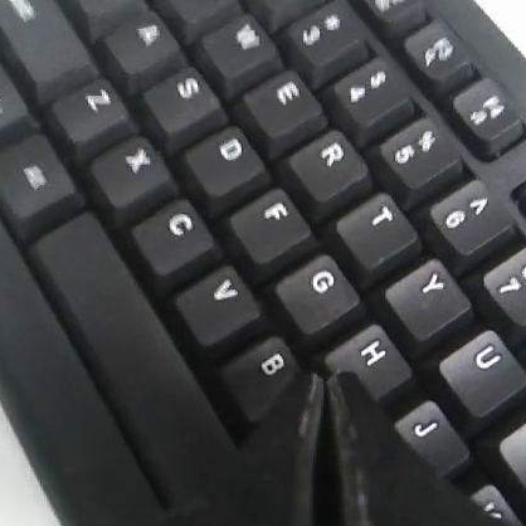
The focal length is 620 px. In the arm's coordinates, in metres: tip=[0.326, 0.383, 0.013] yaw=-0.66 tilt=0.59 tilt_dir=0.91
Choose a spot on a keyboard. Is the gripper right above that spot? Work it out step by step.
Keyboard: pixel (189, 201)
Where the gripper would land: (323, 451)
Error right in the image: about -0.030 m
Error up in the image: about 0.052 m
Image right, in the arm's axes = (cos(yaw), sin(yaw)) = (cos(-0.66), sin(-0.66)) = (0.790, -0.613)
Image up, in the arm's axes = (-sin(yaw), cos(yaw)) = (0.613, 0.790)
Move = error right * image right + error up * image up = -0.030 * (0.790, -0.613) + 0.052 * (0.613, 0.790) = (0.008, 0.059) m
New position = tip + move = (0.326, 0.383) + (0.008, 0.059) = (0.334, 0.442) m
Length of the move = sqrt(0.008^2 + 0.059^2) = 0.060 m
Lined up (within 0.02 m)? 0.060 >= 0.02, so no
